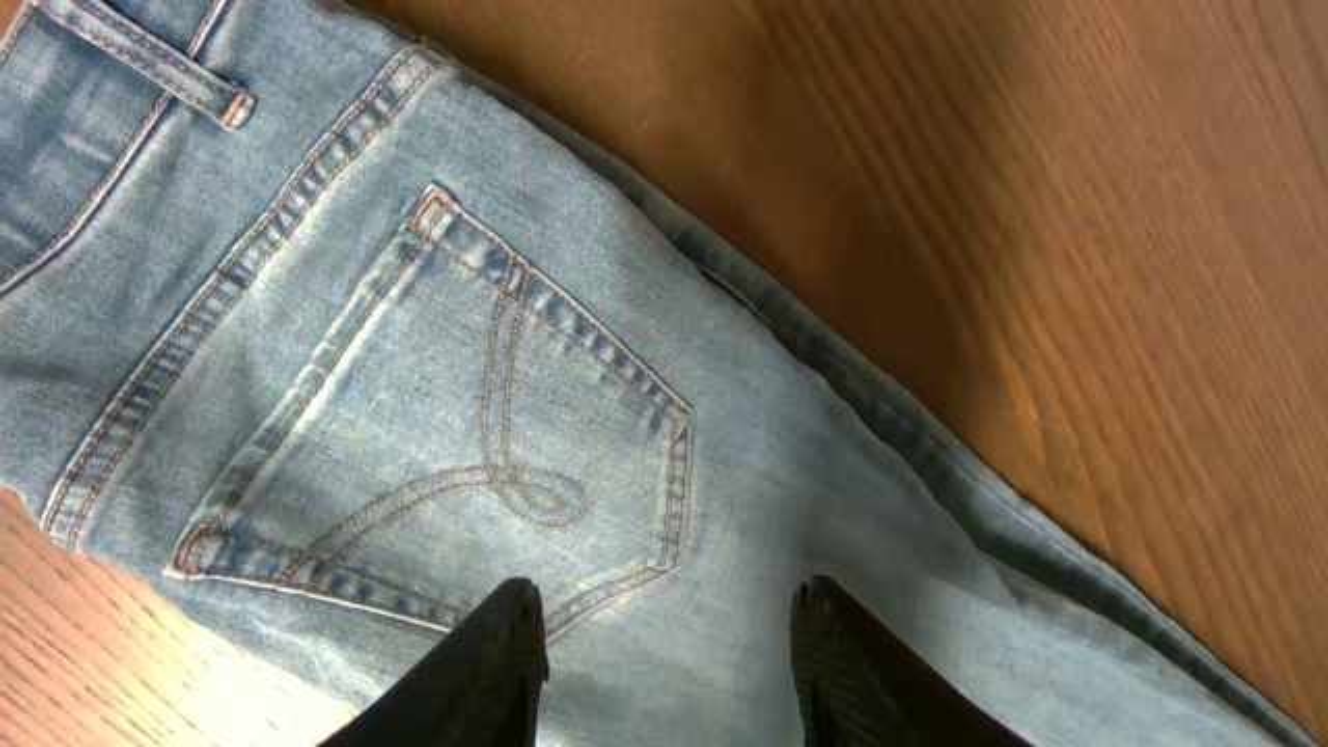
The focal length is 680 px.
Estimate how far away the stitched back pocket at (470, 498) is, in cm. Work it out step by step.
Physical span ≈ 13.3 cm
Endpoints: (299, 376), (609, 598)
Span in pixels = √((609 - 299)² + (598 - 376)²) = 381 px
Depth = focal length × physical span / span in pixels = 680 × 13.3 / 381 = 23.7 cm
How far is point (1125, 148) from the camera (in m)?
0.298
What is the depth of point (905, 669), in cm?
6.6
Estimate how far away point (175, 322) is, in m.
0.208
